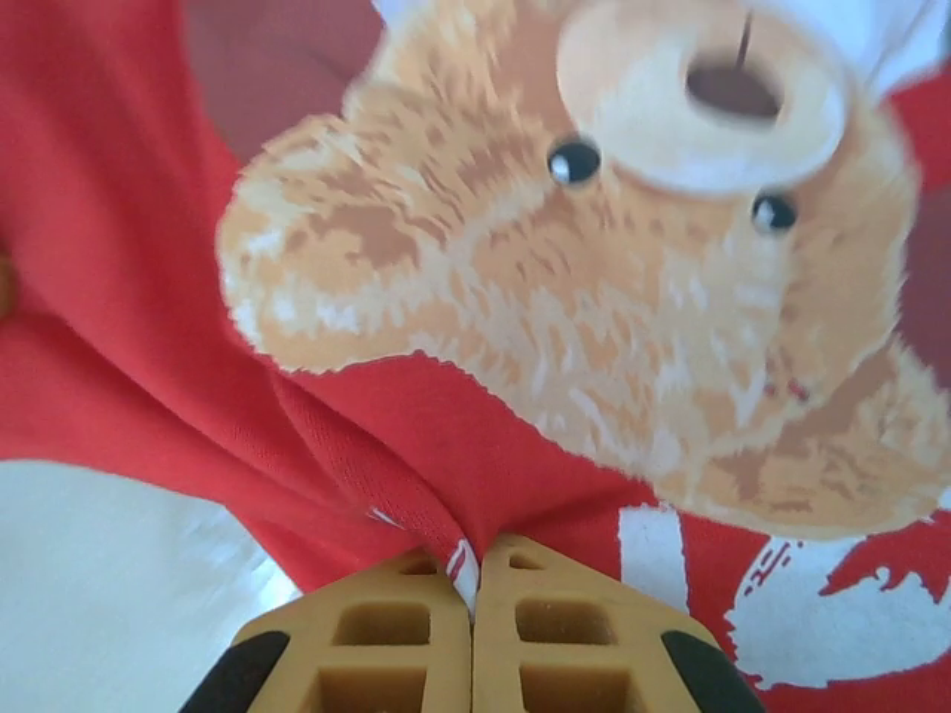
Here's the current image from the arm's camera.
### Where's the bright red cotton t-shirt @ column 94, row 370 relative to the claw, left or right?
Confirmed: left.

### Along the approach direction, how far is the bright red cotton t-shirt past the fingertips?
Looks like 0.051m.

